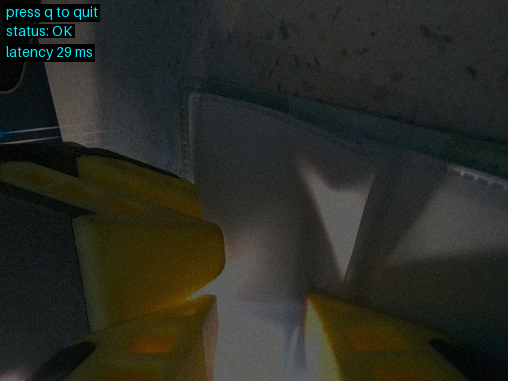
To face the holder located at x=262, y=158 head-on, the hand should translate 0 cm to the right and 4 cm up.
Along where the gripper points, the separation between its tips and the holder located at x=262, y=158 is 2 cm.
